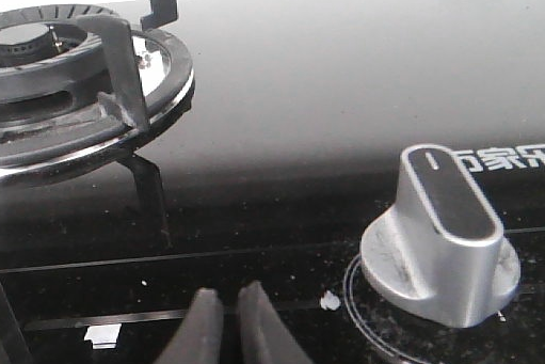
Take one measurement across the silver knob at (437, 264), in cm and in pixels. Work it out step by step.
Actual size ≈ 3.9 cm
Edge pixels: (414, 313), (476, 185)
Apparent size = √((476 - 414)² + (313 - 185)²) = 142 px
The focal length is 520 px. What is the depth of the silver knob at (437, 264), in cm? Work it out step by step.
Distance = focal length · actual size / apparent size = 520 · 3.9 / 142 = 14.3 cm
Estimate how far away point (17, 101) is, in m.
0.27
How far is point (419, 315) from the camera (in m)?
0.15
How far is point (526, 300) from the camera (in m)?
0.16
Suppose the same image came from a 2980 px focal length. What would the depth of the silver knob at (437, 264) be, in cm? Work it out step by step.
Distance = focal length · actual size / apparent size = 2980 · 3.9 / 142 = 81.8 cm
